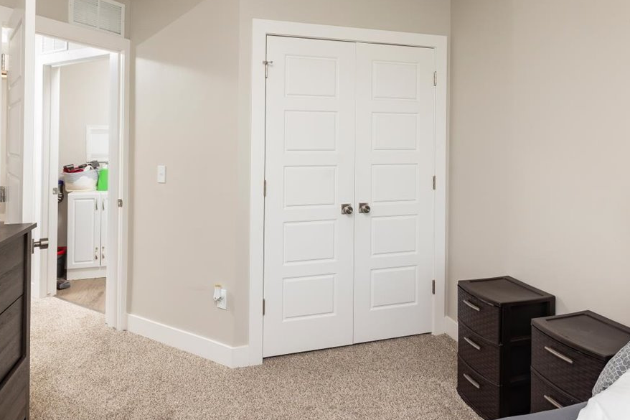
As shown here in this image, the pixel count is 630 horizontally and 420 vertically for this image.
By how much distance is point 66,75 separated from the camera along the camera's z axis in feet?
16.9

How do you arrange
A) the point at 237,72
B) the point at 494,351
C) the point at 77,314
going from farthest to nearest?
1. the point at 77,314
2. the point at 237,72
3. the point at 494,351

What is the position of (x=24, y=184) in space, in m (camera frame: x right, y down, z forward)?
(-1.20, -0.11, 1.90)

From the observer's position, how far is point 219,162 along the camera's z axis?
120 inches

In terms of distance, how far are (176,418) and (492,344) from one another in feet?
5.40

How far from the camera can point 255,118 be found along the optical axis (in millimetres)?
2967

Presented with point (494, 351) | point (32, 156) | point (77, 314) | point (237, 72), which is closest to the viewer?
point (32, 156)

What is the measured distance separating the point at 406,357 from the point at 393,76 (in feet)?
6.37

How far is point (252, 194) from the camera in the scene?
298cm

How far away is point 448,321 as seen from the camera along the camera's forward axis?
3424 millimetres

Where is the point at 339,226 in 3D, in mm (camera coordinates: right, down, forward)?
(168, 117, 3203)

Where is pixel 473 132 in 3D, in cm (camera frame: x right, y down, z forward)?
(109, -53, 317)

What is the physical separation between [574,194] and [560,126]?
38 centimetres

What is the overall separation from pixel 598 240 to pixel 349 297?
160 centimetres

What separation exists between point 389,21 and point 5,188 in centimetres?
268

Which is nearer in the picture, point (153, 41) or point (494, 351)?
point (494, 351)

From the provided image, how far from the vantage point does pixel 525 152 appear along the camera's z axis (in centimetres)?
270

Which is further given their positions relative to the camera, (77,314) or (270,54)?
(77,314)

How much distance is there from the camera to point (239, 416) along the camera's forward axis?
7.75ft

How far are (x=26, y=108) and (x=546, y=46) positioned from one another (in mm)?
2566

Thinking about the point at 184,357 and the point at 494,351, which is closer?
the point at 494,351

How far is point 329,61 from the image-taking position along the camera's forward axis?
3.11 meters

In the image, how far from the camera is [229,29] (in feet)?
9.71
